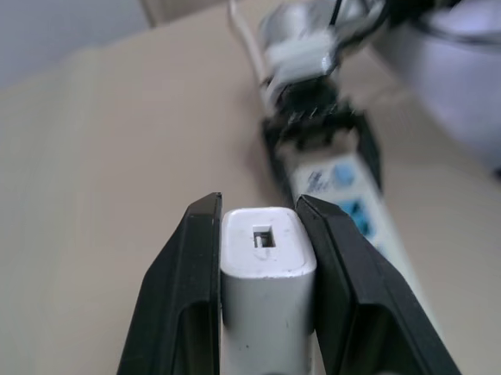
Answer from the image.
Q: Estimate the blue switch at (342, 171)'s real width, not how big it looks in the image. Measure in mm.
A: I'd estimate 16mm.
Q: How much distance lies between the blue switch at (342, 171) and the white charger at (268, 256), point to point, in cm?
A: Around 20.3cm.
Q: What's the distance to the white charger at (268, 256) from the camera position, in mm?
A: Close to 75mm.
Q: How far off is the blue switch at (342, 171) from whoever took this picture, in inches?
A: The camera is 10.2in from the blue switch at (342, 171).
